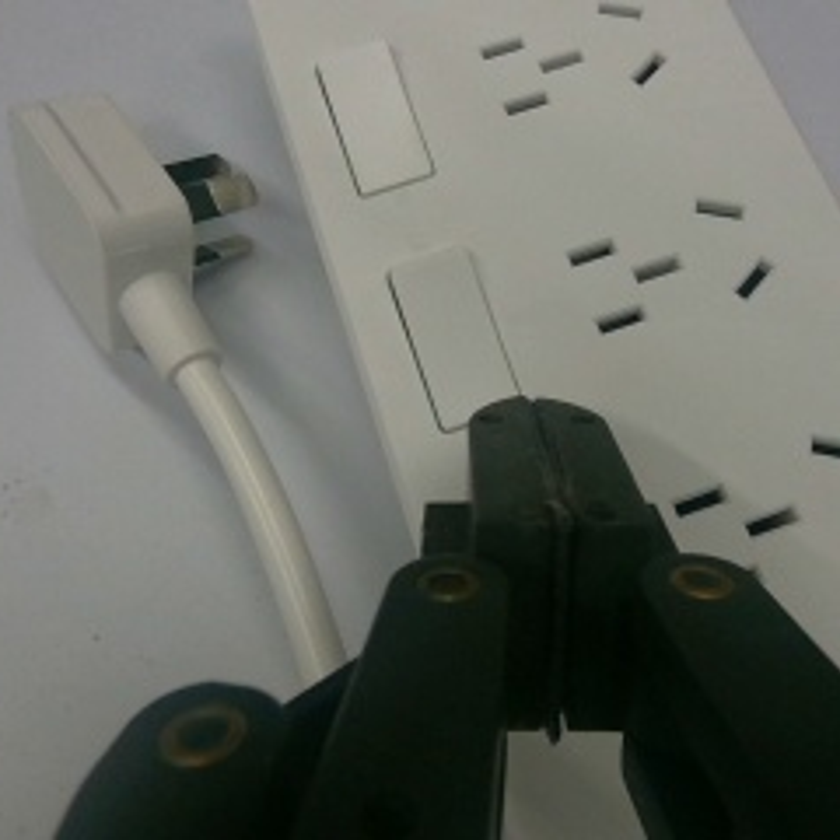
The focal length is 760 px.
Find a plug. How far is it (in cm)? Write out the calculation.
Pixel: (117, 204)
Opposite edges: (43, 102), (191, 284)
Size in pixels = √((191 − 43)² + (284 − 102)²) = 235 px
True size ≈ 3.8 cm
Distance = focal length × true size / size in pixels = 760 × 3.8 / 235 = 12.3 cm
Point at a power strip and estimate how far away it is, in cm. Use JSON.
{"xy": [593, 250], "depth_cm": 12.6}
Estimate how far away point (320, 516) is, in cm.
14.2
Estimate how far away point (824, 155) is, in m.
0.16
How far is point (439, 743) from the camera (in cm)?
5.4
